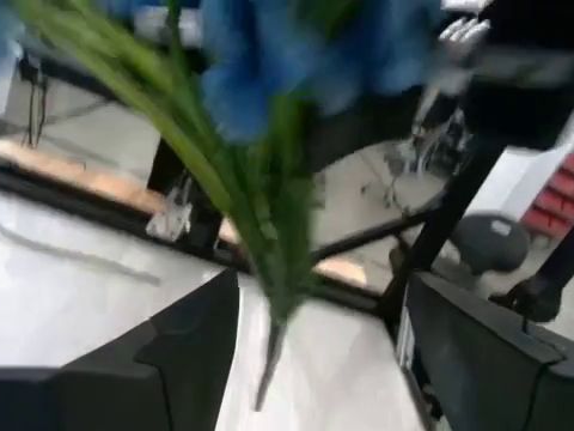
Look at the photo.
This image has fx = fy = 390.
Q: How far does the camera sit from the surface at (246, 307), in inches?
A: About 23.1 in.
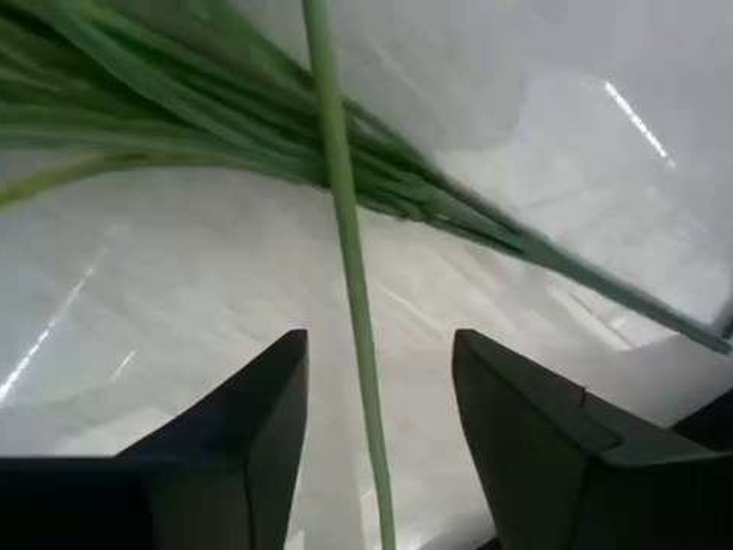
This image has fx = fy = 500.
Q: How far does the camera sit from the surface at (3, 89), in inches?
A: About 3.9 in.
